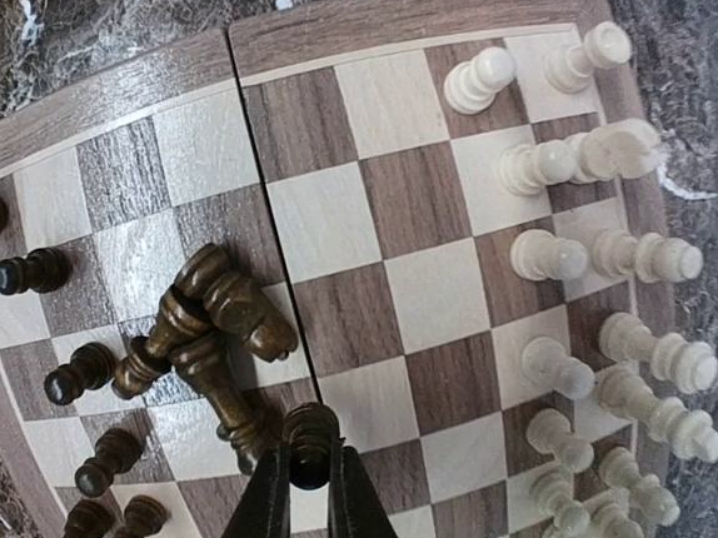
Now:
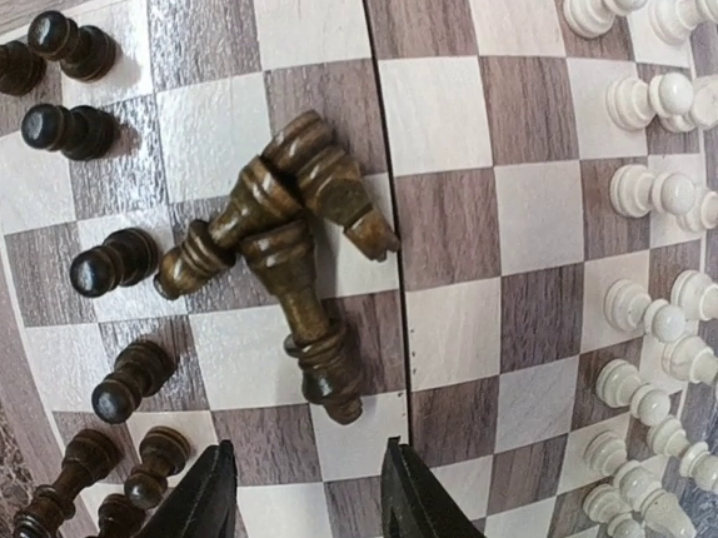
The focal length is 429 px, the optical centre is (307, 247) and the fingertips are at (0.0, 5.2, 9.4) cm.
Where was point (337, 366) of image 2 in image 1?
[260, 445]
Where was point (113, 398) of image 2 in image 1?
[90, 478]
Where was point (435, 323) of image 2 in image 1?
[349, 401]
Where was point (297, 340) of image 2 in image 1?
[225, 427]
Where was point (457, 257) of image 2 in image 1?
[358, 344]
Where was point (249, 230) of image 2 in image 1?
[175, 344]
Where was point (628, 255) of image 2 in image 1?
[541, 314]
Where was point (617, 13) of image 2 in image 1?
[487, 92]
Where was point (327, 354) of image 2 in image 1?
[249, 436]
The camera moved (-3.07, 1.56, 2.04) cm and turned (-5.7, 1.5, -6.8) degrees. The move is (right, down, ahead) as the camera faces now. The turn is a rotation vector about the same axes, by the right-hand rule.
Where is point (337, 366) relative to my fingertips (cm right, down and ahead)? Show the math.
Match in image 1: (260, 445)
Lens distortion: significant, but it mostly cancels in the depth
Without the rotation = (260, 445) rotated by (5.7, -1.5, 6.8) degrees = (231, 389)
Parallax in x = 231 - 337 = -106 px
Pixels from centre = 231 - 307 = -76 px
Depth = (focal length * move right - pixels from centre * move ahead) / parallax = (429 * (-3.07) - (-76) * 2.04) / (-106) = (-1317.03 - (-155.04)) / (-106) = -1161.99 / (-106) = 11.0 cm
Right of the camera = (x - centre x) * depth / focal length = (337 - 307) * 11.0 / 429 = 0.8 cm
Down from the camera = (y - centre y) * depth / focal length = (366 - 247) * 11.0 / 429 = 3.1 cm
From the fingertips = (right, down, depth) - fingertips = (0.8, 3.1, 11.0) - (0.0, 5.2, 9.4) = (0.8, -2.1, 1.6) cm
Between the fingers? no
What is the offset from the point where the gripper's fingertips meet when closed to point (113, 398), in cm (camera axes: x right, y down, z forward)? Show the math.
Match in image 1: (90, 478)
Lens distortion: too large to triangulate
Depth: about 9.1 cm
Right of the camera: about -4.6 cm
Down from the camera: about 3.6 cm
From the fingertips = (right, down, depth) - fingertips = (-4.6, 3.6, 9.1) - (0.0, 5.2, 9.4) = (-4.6, -1.6, -0.3) cm
Between the fingers? maybe
